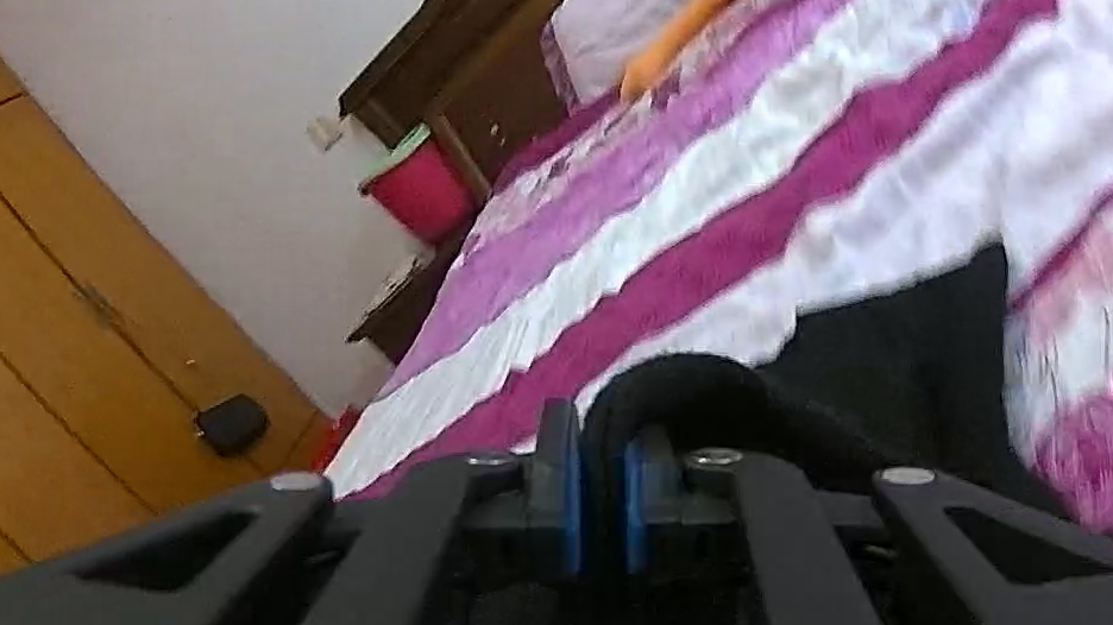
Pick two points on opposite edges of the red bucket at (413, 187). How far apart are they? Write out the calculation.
True size ≈ 20.8 cm
Edge pixels: (396, 220), (450, 163)
Apparent size = √((450 − 396)² + (220 − 163)²) = 79 px
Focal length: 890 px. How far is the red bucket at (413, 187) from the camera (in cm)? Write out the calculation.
Depth = focal length × true size / apparent size = 890 × 20.8 / 79 = 234.3 cm
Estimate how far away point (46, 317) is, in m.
2.227
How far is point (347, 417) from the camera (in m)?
2.816
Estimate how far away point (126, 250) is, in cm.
264.1
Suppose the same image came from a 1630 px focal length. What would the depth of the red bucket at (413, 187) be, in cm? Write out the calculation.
Depth = focal length × true size / apparent size = 1630 × 20.8 / 79 = 429.2 cm
